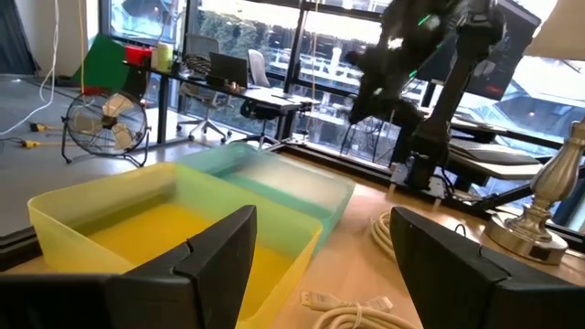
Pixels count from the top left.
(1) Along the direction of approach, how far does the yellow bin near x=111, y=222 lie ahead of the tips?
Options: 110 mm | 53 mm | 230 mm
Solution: 230 mm
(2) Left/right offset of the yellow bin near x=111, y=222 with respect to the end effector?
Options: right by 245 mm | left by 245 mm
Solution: left by 245 mm
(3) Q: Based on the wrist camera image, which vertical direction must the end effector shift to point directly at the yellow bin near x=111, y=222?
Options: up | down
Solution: down
